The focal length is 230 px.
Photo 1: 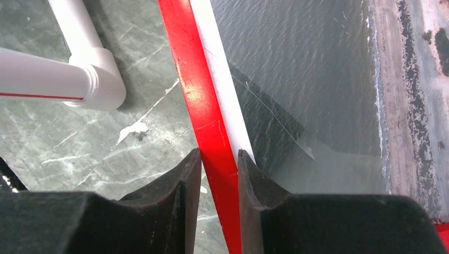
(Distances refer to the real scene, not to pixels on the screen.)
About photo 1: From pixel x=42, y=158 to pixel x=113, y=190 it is 7.9 centimetres.
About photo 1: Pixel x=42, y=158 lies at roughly 22.1 centimetres from the camera.
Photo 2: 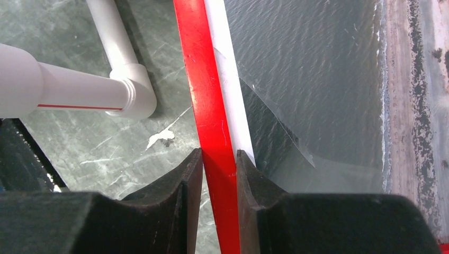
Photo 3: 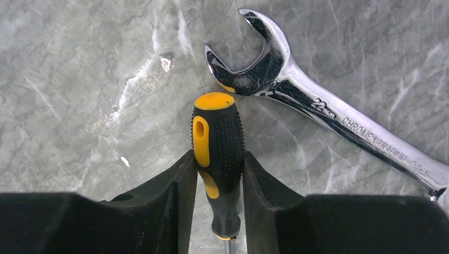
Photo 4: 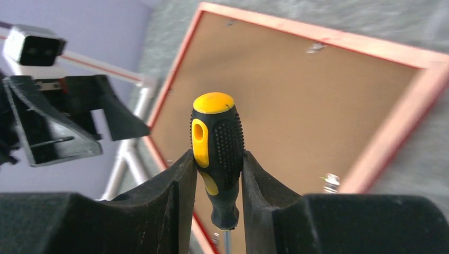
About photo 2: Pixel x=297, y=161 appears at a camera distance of 18.6 centimetres.
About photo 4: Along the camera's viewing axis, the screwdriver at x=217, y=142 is 11.9 centimetres out.
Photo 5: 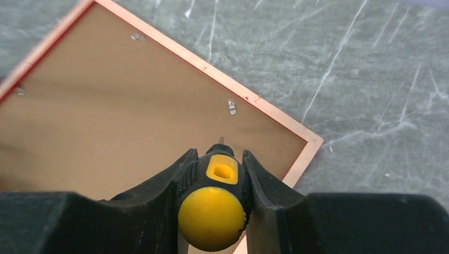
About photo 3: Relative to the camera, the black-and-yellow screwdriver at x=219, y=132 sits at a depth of 12.0 centimetres.
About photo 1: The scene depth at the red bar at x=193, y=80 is 14.6 centimetres.
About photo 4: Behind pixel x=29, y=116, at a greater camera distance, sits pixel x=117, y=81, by 47.9 centimetres.
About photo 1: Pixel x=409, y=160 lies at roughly 18.1 centimetres from the camera.
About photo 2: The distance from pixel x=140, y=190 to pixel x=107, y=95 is 10.3 centimetres.
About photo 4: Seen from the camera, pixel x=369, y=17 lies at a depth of 24.7 centimetres.
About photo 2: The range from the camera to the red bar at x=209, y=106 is 14.6 centimetres.
